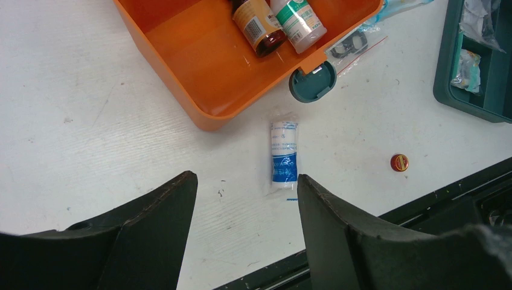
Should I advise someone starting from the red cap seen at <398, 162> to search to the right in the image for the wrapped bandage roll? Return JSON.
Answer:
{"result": "no"}
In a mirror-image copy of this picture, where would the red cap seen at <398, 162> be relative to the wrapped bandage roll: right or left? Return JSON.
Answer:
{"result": "left"}
